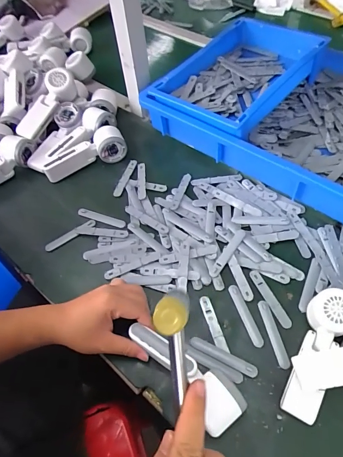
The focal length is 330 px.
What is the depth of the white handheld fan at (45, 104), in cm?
72.6
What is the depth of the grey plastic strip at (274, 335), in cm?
47.1
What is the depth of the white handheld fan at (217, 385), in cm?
41.8
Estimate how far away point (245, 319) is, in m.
0.485
